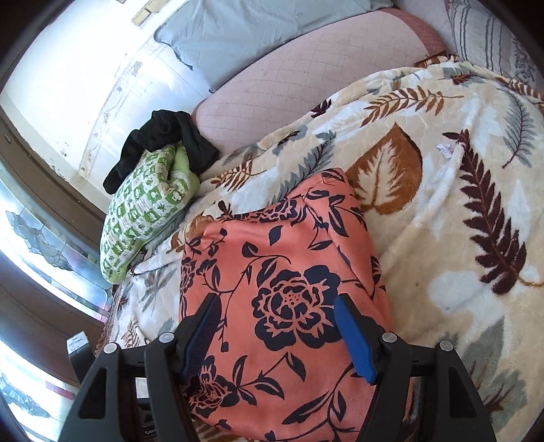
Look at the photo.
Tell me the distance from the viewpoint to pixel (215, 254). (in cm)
24.3cm
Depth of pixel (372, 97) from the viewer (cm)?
30.6cm
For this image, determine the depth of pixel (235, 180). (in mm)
447mm
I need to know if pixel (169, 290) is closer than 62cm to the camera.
yes
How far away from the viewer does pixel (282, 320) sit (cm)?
15.0cm
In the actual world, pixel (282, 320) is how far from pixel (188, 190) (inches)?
16.7in
